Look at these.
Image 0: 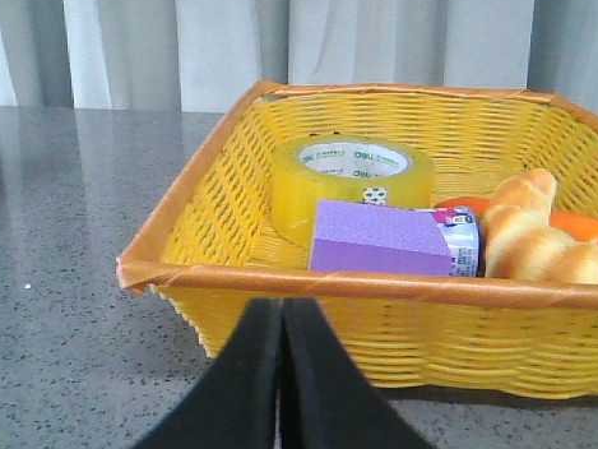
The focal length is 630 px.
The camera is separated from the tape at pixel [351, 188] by 382mm.
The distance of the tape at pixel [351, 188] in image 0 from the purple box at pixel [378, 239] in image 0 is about 103mm.
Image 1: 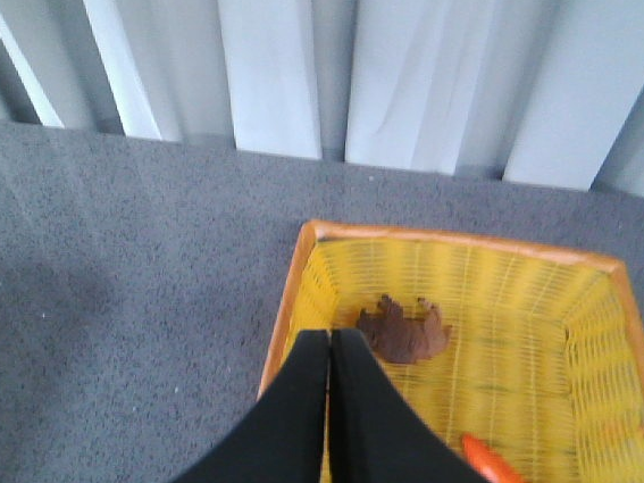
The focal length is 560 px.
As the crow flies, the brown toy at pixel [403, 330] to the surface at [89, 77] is 463mm.
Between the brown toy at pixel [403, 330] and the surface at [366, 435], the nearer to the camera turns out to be the surface at [366, 435].
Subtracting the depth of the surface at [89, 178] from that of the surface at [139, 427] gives -164mm.
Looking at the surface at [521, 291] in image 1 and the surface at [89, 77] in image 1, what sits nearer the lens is the surface at [521, 291] in image 1.
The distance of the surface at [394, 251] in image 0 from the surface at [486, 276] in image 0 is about 82mm.
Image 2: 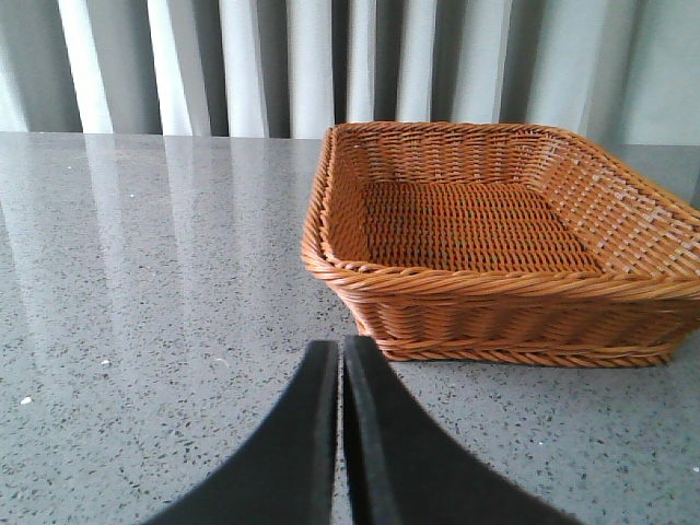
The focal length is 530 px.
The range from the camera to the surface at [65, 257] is 421mm.
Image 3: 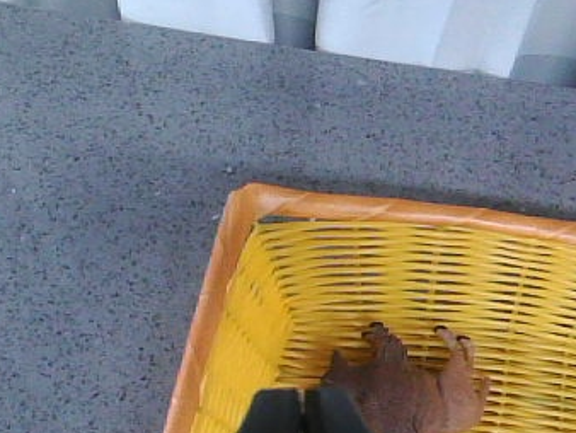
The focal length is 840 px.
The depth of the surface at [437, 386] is 405mm.
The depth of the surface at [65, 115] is 514mm.
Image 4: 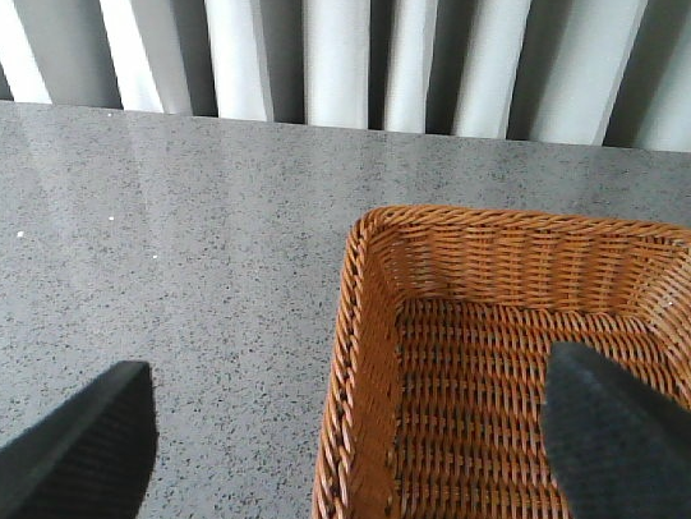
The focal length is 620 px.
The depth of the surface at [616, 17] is 509mm.
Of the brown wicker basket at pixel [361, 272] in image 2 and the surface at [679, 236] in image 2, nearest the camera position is the brown wicker basket at pixel [361, 272] in image 2.
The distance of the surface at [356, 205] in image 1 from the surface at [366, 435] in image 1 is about 538mm.
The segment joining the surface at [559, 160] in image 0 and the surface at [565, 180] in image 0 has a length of 31mm.
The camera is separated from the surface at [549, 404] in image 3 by 422mm.
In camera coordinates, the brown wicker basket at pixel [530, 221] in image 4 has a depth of 412mm.
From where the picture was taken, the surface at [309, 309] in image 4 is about 444mm away.
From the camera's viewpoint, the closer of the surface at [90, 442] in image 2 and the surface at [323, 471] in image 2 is the surface at [323, 471] in image 2.
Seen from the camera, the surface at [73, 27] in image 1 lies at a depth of 593mm.
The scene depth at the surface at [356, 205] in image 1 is 607mm.
